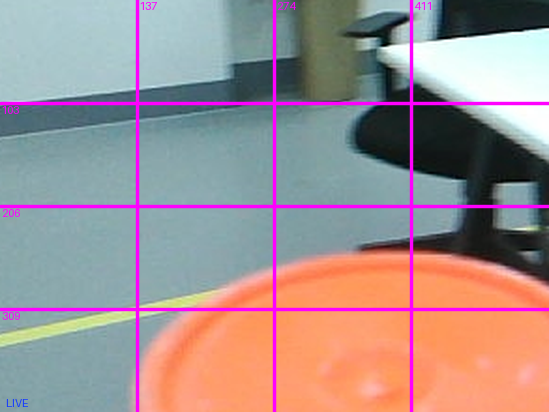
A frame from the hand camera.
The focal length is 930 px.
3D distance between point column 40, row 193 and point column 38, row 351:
52 inches
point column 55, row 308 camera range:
120 inches
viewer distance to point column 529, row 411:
3 inches
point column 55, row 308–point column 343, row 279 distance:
120 inches
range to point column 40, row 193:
157 inches
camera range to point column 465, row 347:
3 inches
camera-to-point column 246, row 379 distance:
3 inches
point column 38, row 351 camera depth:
109 inches
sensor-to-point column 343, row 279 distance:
4 inches
